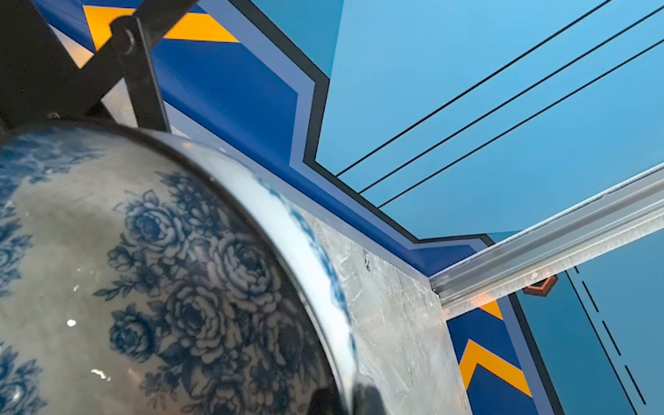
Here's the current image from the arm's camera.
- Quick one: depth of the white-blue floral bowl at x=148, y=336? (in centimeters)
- Estimated at 14 centimeters.
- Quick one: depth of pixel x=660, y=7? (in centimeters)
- Estimated at 32 centimeters.
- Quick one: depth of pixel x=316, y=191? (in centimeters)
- Estimated at 43 centimeters.
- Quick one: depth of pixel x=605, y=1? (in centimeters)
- Estimated at 31 centimeters.
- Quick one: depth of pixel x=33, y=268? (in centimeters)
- Estimated at 13 centimeters.
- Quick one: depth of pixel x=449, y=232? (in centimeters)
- Estimated at 53 centimeters.
